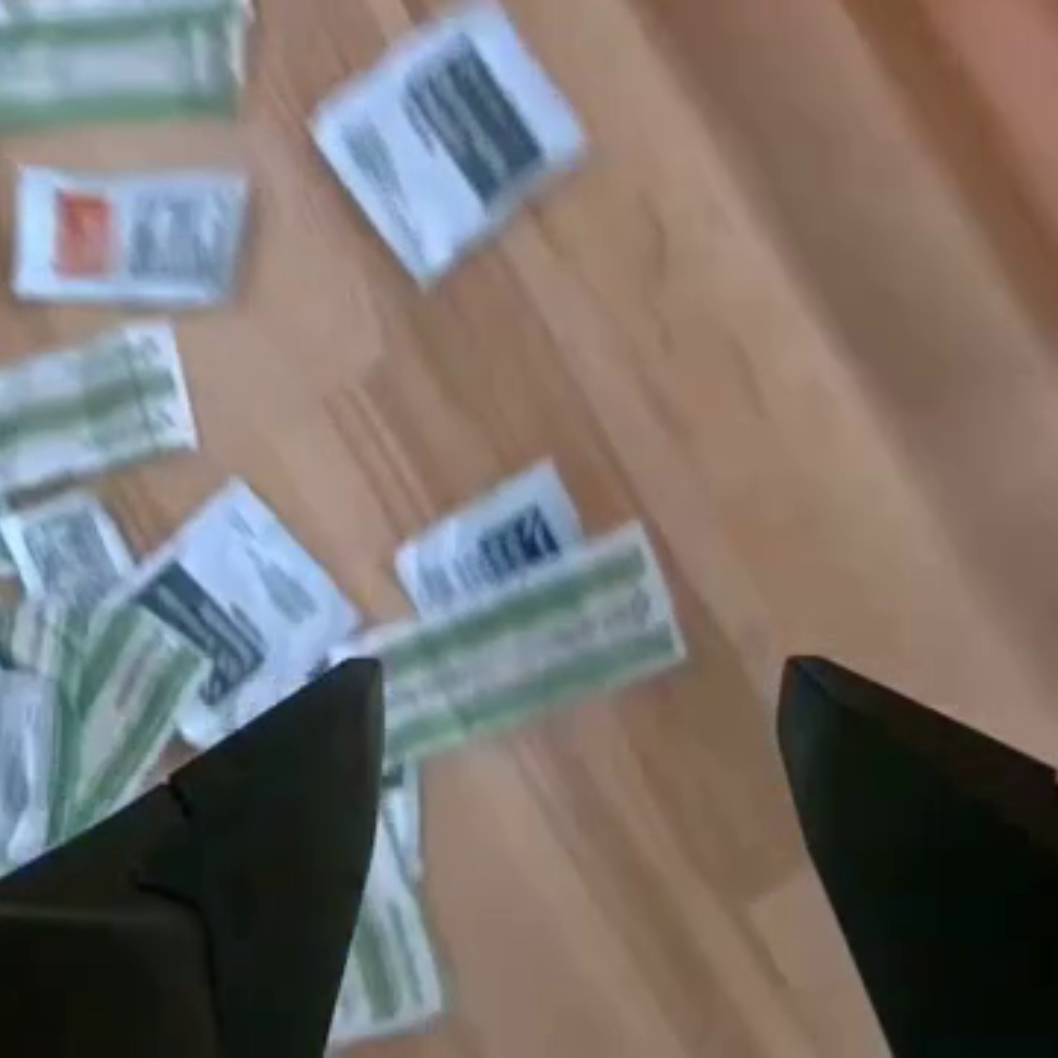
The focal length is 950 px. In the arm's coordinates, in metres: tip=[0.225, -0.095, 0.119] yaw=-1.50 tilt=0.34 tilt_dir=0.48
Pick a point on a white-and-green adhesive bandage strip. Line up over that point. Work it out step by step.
White-and-green adhesive bandage strip: pixel (80, 63)
Going straight down, the gripper lands at: (626, 573)
Error right in the picture ≈ -0.142 m
Error up in the picture ≈ 0.134 m
Picture right, in the arm's axes = (cos(yaw), sin(yaw)) = (cos(-1.50), sin(-1.50)) = (0.071, -0.997)
Picture up, in the arm's axes = (-sin(yaw), cos(yaw)) = (0.997, 0.071)
Move = error right × picture right + error up × picture up = -0.142 × (0.071, -0.997) + 0.134 × (0.997, 0.071) = (0.124, 0.151) m
New position = tip + move = (0.225, -0.095) + (0.124, 0.151) = (0.349, 0.056) m
Distance to move = √(0.124² + 0.151²) = 0.195 m
Lined up before the move (within 0.02 m)? 0.195 ≥ 0.02, so no
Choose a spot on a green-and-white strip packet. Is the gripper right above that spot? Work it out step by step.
Green-and-white strip packet: pixel (568, 633)
Going straight down, the gripper lands at: (626, 573)
Error right in the picture ≈ -0.014 m
Error up in the picture ≈ -0.015 m
Picture right, in the arm's axes = (cos(yaw), sin(yaw)) = (cos(-1.50), sin(-1.50)) = (0.071, -0.997)
Picture up, in the arm's axes = (-sin(yaw), cos(yaw)) = (0.997, 0.071)
Move = error right × picture right + error up × picture up = -0.014 × (0.071, -0.997) + (-0.015) × (0.997, 0.071) = (-0.016, 0.013) m
New position = tip + move = (0.225, -0.095) + (-0.016, 0.013) = (0.209, -0.082) m
Distance to move = √((-0.016)² + 0.013²) = 0.021 m
Lined up (within 0.02 m)? 0.021 ≥ 0.02, so no
